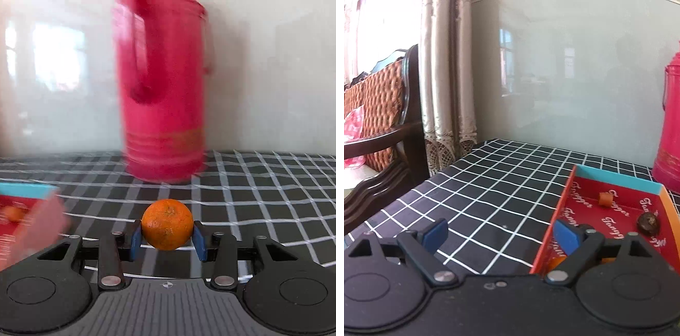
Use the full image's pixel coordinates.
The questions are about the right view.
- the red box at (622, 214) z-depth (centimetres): 27
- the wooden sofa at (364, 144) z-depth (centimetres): 43
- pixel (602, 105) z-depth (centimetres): 47
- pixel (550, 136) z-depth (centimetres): 57
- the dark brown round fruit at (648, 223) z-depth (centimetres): 22
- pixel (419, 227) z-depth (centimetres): 25
